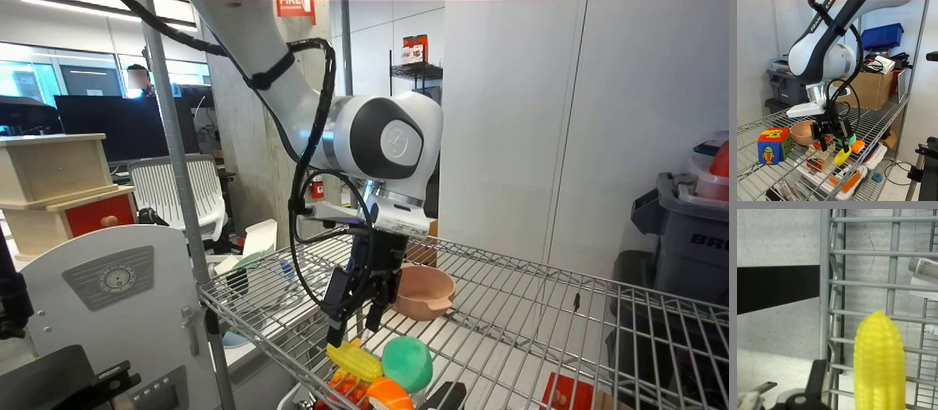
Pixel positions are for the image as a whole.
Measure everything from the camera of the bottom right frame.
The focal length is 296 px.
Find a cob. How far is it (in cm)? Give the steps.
Position in the image: (879, 371)
Edges: (854, 374), (905, 374)
Size in the image = 905 − 854 = 51 px
True size ≈ 3.1 cm
Distance from the camera = focal length × true size / size in the image = 296 × 3.1 / 51 = 18.0 cm
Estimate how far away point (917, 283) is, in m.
0.730
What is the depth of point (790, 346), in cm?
107.0
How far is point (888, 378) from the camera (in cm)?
17.5
